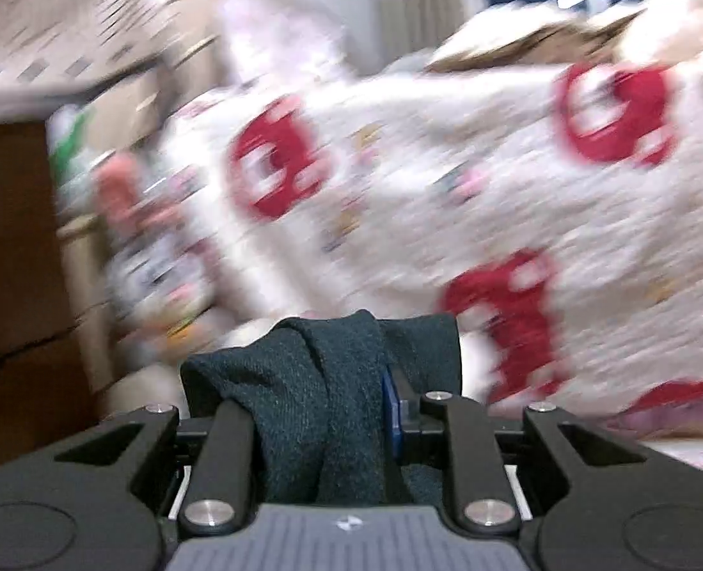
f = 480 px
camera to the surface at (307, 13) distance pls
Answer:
About 173.4 cm.
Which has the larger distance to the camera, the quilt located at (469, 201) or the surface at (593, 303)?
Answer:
The quilt located at (469, 201).
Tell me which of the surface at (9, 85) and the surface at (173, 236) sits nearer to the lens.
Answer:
The surface at (9, 85).
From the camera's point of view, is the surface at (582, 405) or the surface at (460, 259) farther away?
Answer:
The surface at (460, 259).
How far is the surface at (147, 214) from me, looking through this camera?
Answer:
About 84.2 cm.
